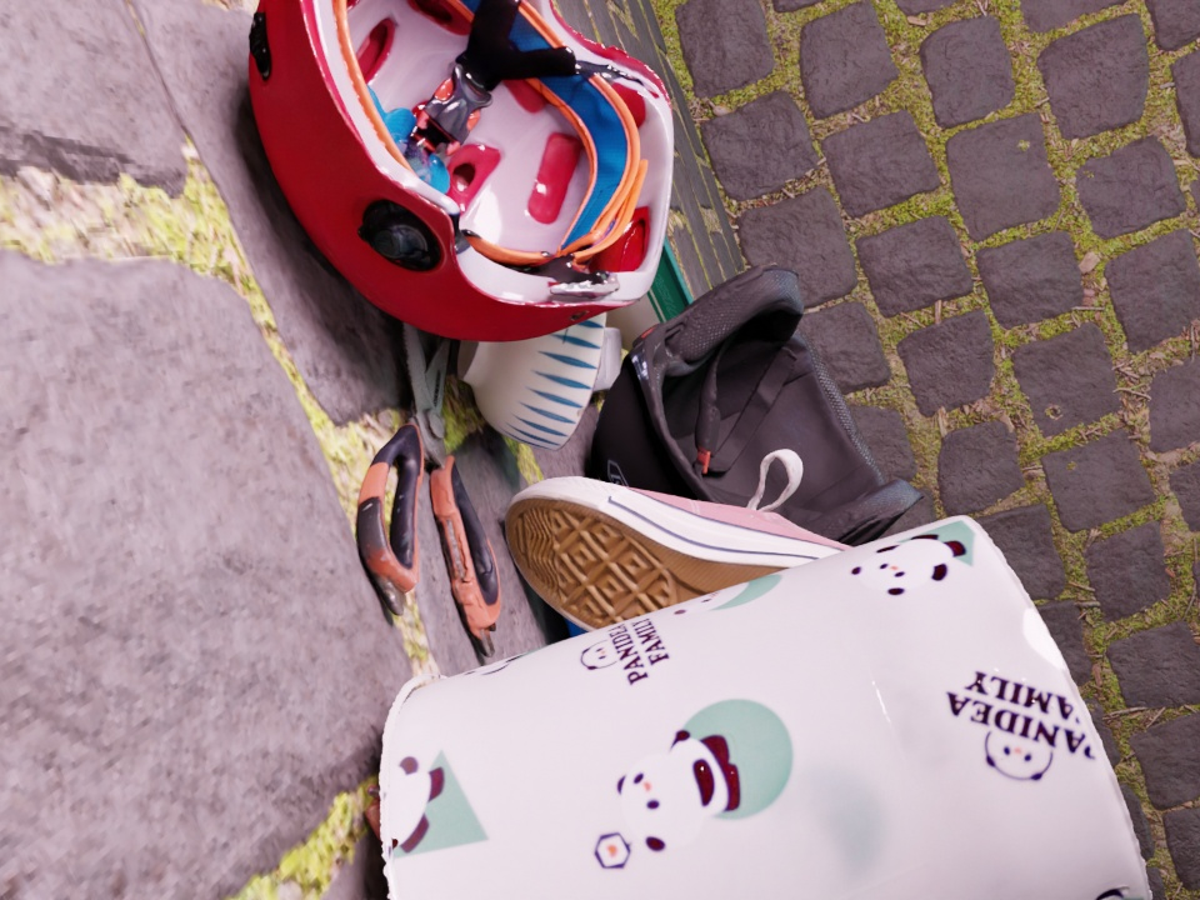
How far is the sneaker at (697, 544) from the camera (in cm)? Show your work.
Edges: (516, 566), (802, 477)
Real size across the line of sight ~ 17.3 cm
Size in pixels = sqrt((802 - 516)**2 + (566 - 477)**2) = 300 px
Focal length ~ 1150 px
Distance from the camera = focal length * real size / size in pixels = 1150 * 17.3 / 300 = 66.3 cm
